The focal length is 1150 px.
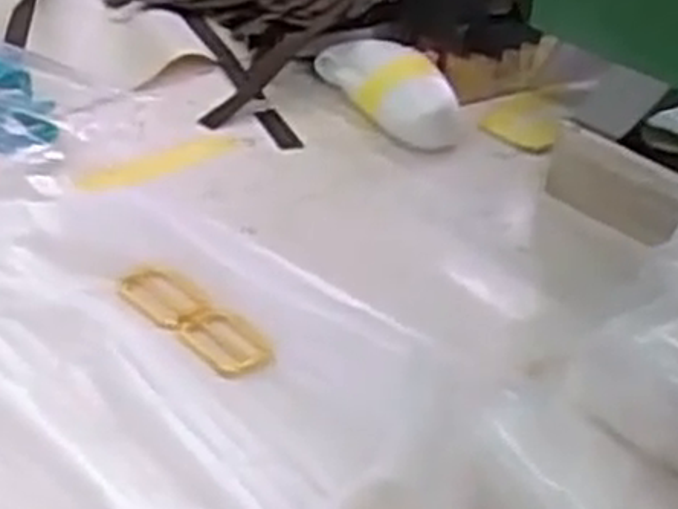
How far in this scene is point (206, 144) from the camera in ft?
2.382

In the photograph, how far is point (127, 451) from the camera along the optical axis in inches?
19.15

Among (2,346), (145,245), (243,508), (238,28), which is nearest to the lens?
(243,508)

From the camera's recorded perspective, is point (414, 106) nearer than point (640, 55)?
No

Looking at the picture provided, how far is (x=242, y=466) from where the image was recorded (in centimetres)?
48.0

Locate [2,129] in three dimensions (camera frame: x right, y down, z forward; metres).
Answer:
(-0.192, -0.071, 0.654)

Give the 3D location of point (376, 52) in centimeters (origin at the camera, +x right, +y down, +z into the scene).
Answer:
(2.6, -13.8, 79.3)

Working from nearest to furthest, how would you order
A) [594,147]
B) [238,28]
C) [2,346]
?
1. [2,346]
2. [594,147]
3. [238,28]

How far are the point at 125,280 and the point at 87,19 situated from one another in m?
0.363

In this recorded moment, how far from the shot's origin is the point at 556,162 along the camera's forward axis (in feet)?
2.297

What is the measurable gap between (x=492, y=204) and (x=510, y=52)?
0.502ft

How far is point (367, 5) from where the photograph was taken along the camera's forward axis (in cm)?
84.8

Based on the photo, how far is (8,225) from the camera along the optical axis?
1.942 feet

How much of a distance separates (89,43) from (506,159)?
1.093 feet

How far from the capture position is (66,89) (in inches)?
27.97

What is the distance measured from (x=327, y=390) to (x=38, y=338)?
5.46 inches

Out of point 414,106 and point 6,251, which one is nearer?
point 6,251

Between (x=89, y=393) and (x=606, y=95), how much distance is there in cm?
33.9

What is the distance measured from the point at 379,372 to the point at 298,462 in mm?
54

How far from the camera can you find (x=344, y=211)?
2.292 ft

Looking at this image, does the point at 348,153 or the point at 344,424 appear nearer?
the point at 344,424

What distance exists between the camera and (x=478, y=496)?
0.431 m

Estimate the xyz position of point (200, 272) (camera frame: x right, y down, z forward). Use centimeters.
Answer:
(-7.0, 0.9, 58.4)
